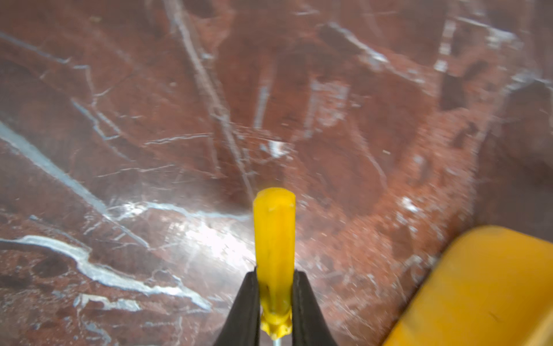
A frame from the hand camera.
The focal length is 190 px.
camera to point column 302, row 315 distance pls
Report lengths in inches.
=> About 2.6 inches.
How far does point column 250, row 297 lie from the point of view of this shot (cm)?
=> Roughly 7.5 centimeters.
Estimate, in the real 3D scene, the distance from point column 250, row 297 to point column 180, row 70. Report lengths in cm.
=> I get 10.7 centimeters.
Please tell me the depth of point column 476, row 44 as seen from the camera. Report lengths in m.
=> It's about 0.129 meters away.
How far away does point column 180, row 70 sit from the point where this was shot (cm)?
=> Roughly 10.2 centimeters.
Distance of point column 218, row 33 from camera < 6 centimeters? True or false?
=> false
